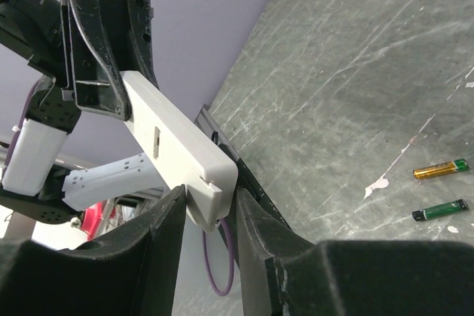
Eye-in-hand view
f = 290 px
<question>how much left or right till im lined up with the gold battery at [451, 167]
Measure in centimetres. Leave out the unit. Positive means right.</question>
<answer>+21.9</answer>
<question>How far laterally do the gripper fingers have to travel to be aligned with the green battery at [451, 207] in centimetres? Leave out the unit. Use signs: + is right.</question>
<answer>+21.2</answer>
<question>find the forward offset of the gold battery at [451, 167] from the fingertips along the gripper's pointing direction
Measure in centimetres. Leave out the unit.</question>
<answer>8.0</answer>
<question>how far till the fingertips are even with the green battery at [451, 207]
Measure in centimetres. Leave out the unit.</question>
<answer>4.7</answer>
